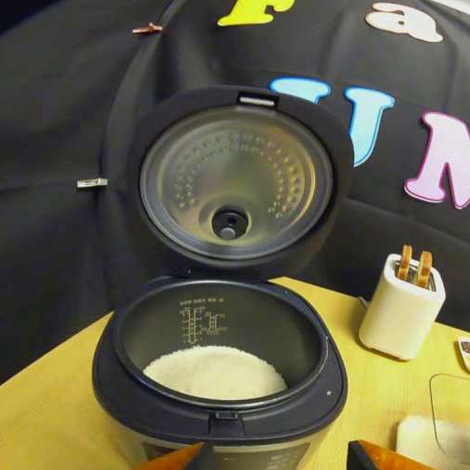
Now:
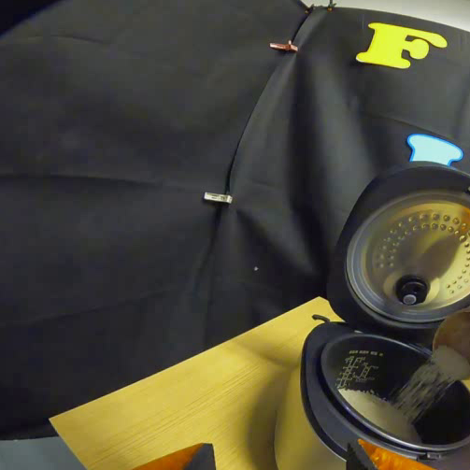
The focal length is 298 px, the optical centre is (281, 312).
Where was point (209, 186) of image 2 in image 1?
[82, 174]
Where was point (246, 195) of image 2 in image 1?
[120, 174]
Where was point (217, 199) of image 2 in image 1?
[91, 184]
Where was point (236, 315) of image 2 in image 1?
hidden
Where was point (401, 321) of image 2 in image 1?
[233, 260]
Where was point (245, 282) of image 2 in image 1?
[137, 257]
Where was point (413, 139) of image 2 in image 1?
[276, 84]
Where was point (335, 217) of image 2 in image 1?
hidden
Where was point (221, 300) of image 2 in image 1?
[118, 282]
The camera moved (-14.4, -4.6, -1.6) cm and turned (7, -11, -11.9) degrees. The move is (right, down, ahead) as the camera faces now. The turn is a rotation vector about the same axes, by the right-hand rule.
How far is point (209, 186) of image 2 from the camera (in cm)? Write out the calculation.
Same point in image 1: (82, 174)
Lens distortion: too large to triangulate
Estimated depth ≈ 83.8 cm
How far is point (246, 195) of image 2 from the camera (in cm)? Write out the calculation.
Same point in image 1: (120, 174)
Lens distortion: too large to triangulate
Estimated depth ≈ 92.0 cm
